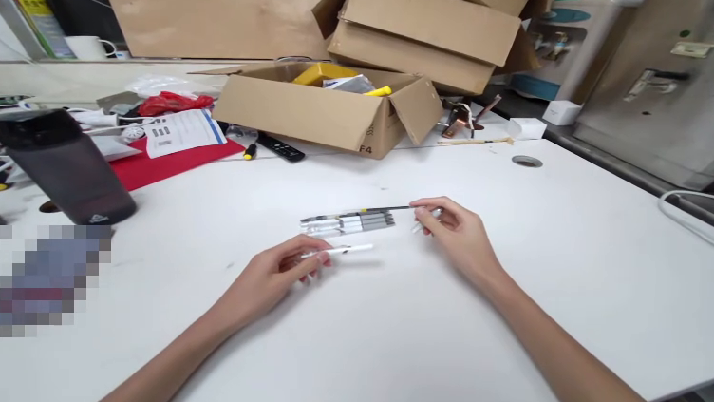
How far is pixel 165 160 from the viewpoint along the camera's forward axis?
65.8cm

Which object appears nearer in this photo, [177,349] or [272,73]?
[177,349]

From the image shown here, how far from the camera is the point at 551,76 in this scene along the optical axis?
2.767 ft

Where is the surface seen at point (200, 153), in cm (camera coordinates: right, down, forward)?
(-34.1, -14.0, 67.4)

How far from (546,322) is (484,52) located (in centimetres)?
74.9

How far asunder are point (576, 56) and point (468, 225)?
870 mm

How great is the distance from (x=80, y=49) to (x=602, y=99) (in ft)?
5.114

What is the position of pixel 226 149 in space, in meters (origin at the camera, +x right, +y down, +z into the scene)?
(-0.294, -0.158, 0.690)

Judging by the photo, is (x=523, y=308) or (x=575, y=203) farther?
(x=575, y=203)

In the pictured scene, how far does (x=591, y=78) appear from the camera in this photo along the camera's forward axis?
2.356 ft

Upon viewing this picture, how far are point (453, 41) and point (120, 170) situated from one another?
84.1 cm

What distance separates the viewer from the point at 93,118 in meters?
0.694

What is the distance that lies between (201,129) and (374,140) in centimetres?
43.3

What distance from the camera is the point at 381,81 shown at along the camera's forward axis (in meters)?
0.793

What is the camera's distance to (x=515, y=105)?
90.4cm

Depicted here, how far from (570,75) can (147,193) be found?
114.9cm

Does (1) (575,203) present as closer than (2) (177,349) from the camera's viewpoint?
No

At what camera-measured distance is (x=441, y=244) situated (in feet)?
1.234

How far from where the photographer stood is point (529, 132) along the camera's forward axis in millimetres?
733

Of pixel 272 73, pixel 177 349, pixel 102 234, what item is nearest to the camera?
pixel 177 349

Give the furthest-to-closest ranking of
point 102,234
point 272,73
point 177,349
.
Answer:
1. point 272,73
2. point 102,234
3. point 177,349

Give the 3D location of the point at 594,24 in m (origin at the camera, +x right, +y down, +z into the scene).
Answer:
(0.659, -0.632, 0.643)

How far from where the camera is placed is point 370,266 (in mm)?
436
